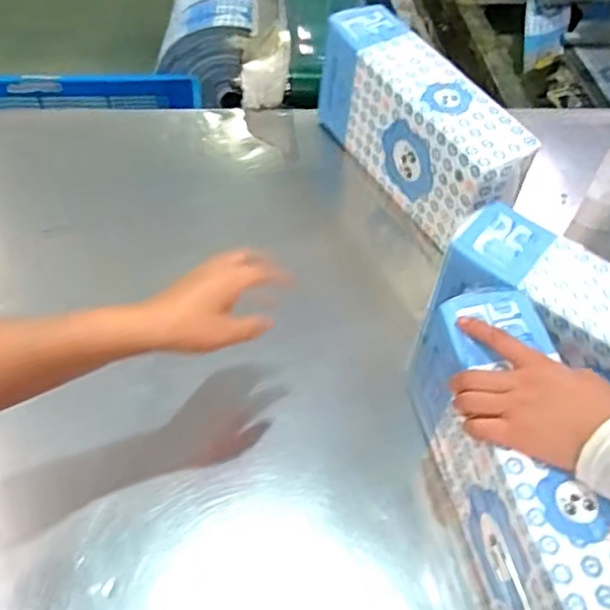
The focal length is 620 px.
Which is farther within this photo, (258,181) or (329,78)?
(258,181)

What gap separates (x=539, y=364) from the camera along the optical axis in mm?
499

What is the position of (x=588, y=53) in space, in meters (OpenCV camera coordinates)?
(0.999, -0.887, 2.172)

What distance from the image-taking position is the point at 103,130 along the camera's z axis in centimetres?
96.4

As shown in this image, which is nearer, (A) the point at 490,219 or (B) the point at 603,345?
(B) the point at 603,345

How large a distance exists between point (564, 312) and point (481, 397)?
5.30 inches

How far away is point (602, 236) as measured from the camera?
856 mm

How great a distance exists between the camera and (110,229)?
1010 millimetres

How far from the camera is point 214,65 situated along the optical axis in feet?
6.008

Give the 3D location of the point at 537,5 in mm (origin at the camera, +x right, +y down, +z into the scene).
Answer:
(903, -1159, 2394)

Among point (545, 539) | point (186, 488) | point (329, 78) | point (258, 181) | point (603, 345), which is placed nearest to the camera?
point (545, 539)

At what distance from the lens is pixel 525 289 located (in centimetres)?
57.9

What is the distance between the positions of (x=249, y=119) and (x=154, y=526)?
0.632 m

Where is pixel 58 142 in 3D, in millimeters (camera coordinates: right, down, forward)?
(-381, -250, 965)

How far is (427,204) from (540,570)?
480mm

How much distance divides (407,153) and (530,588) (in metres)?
0.521

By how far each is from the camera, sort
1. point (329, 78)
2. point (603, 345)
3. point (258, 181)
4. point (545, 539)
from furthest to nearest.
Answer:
point (258, 181) → point (329, 78) → point (603, 345) → point (545, 539)

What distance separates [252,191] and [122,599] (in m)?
0.631

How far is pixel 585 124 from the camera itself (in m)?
0.964

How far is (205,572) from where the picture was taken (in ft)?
1.893

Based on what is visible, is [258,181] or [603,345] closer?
[603,345]

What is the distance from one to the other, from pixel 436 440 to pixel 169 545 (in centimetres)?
28.2

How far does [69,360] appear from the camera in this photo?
459 mm
